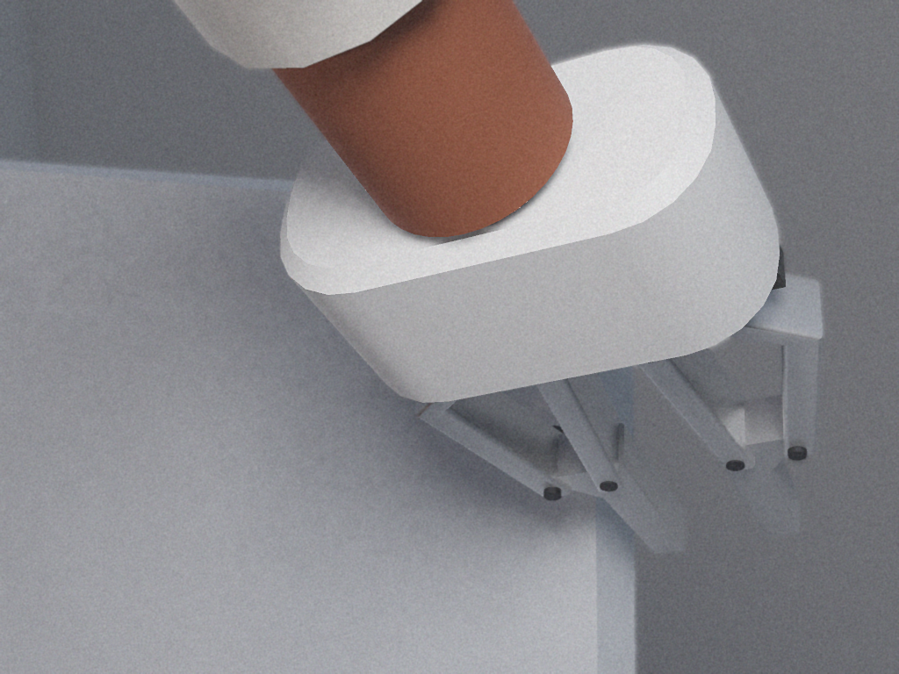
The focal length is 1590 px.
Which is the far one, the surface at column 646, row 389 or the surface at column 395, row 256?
The surface at column 646, row 389.
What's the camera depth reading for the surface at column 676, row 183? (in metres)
0.285 meters.
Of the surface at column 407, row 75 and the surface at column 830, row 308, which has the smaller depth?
The surface at column 407, row 75.
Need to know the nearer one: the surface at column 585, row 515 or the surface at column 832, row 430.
The surface at column 585, row 515.
